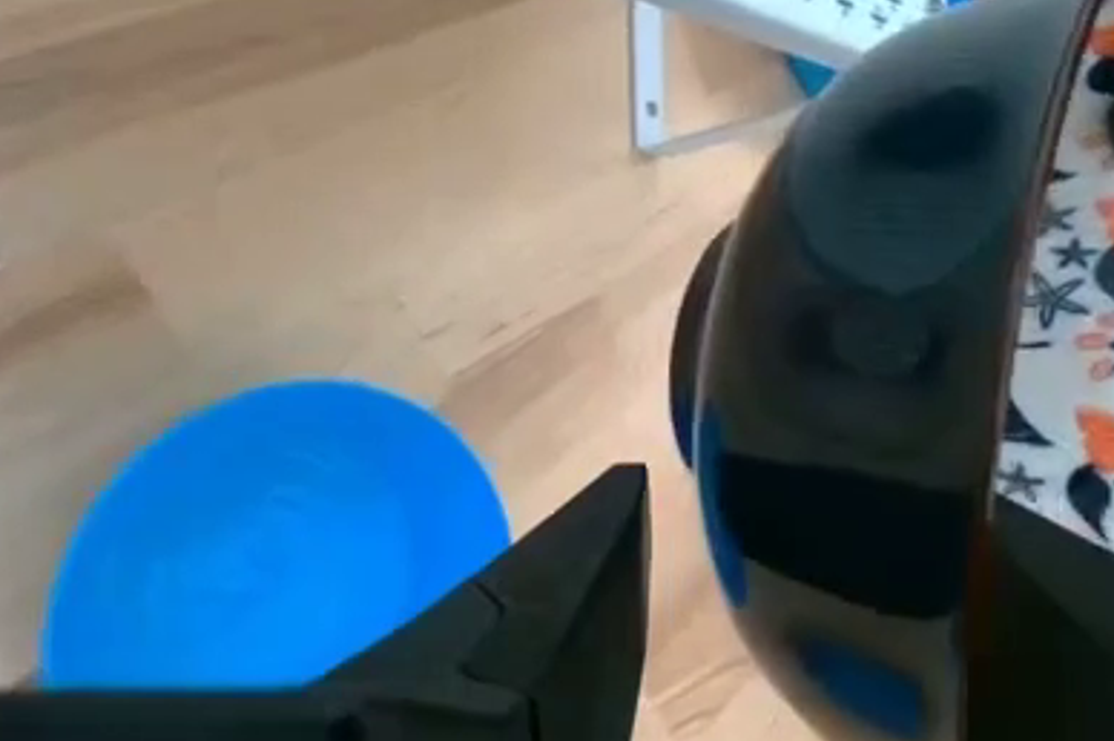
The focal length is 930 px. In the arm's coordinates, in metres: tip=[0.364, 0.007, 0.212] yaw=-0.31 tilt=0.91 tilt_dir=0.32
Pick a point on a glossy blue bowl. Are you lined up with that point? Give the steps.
Glossy blue bowl: pixel (274, 538)
Where the gripper would land, going straight down: (185, 492)
Gap right in the picture ≈ 0.025 m
Gap up in the picture ≈ -0.013 m
Picture right, in the arm's axes = (cos(yaw), sin(yaw)) = (cos(-0.31), sin(-0.31)) = (0.952, -0.305)
Picture up, in the arm's axes = (-sin(yaw), cos(yaw)) = (0.305, 0.952)
Move = gap right × picture right + gap up × picture up = 0.025 × (0.952, -0.305) + (-0.013) × (0.305, 0.952) = (0.020, -0.020) m
New position = tip + move = (0.364, 0.007) + (0.020, -0.020) = (0.384, -0.013) m
Distance to move = √(0.020² + (-0.020)²) = 0.028 m
Lined up (within 0.02 m)? 0.028 ≥ 0.02, so no
